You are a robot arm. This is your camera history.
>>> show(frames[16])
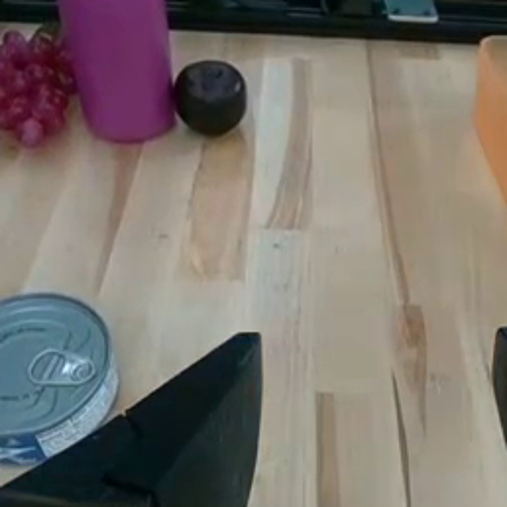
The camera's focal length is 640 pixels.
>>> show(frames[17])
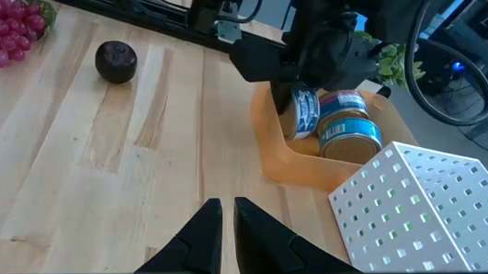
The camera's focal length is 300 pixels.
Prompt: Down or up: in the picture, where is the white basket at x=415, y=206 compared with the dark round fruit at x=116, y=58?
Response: down

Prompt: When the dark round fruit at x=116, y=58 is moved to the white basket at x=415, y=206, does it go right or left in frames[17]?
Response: right

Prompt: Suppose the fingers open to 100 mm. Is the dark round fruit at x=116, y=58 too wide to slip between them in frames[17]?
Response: no

